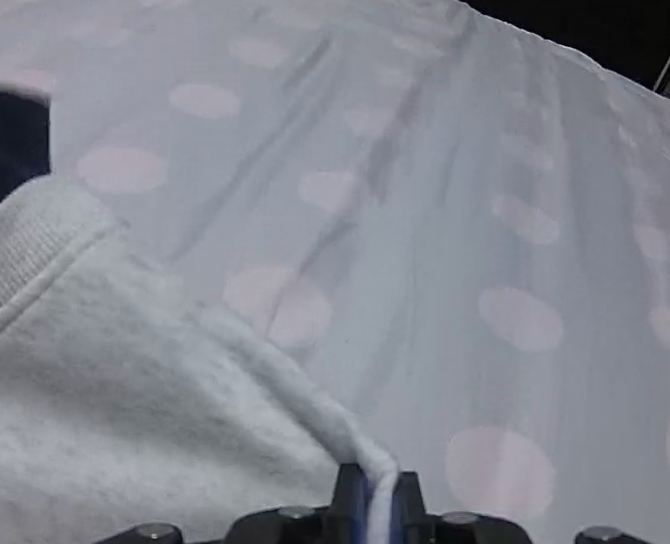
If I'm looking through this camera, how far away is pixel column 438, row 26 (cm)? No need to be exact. Pixel column 438, row 26 sits about 99 cm away.
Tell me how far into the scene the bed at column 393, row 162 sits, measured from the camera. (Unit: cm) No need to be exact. Depth: 62 cm.
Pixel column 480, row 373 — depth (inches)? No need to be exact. The camera is 17 in from pixel column 480, row 373.
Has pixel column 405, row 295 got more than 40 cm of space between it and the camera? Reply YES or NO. YES
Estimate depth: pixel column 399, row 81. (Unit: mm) Roughly 771 mm.
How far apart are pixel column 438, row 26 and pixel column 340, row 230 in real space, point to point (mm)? ~625 mm
